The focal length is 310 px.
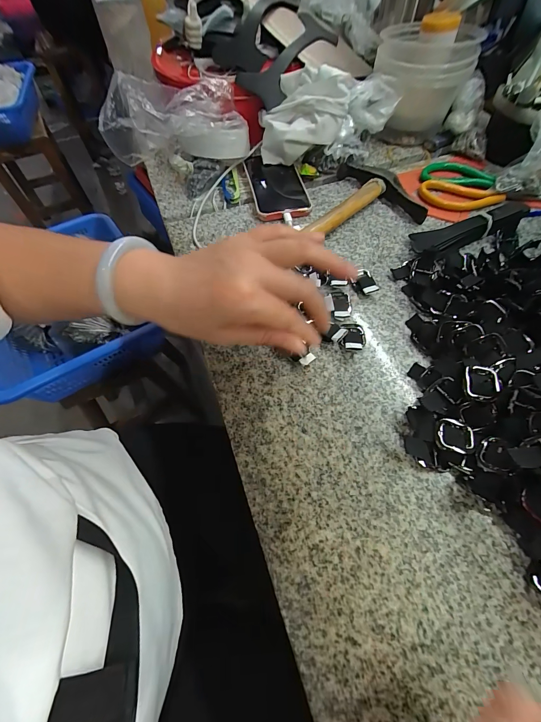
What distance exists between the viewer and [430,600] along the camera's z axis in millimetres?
205

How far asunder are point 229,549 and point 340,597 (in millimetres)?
273

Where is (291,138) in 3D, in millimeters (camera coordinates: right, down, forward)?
(29, -305, 420)

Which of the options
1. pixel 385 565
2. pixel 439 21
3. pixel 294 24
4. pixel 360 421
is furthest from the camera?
pixel 294 24

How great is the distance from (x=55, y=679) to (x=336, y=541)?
18.7 centimetres

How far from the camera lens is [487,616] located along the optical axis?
7.86 inches

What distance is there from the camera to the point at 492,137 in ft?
1.46

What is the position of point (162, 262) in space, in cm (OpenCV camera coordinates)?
(-8.1, -7.4, 23.1)

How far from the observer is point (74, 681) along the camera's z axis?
18.4cm

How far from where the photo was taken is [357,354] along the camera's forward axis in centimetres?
30.1

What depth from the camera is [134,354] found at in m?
0.59

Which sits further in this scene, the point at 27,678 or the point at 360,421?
the point at 360,421

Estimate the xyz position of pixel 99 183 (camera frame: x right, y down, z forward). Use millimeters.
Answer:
(-1143, -1185, 2044)

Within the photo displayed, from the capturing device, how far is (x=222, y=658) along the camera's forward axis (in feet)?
0.98

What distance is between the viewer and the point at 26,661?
0.540ft

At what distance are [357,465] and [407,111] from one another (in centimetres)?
50.3

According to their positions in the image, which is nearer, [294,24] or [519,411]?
[519,411]

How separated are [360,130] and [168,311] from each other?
0.44 meters

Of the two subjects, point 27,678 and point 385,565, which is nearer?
point 27,678

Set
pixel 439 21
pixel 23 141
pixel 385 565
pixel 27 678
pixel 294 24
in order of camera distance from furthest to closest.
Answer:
pixel 23 141, pixel 294 24, pixel 439 21, pixel 385 565, pixel 27 678

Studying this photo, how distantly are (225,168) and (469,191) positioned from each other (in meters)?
0.35

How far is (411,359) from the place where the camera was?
0.30m

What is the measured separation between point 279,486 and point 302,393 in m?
0.08
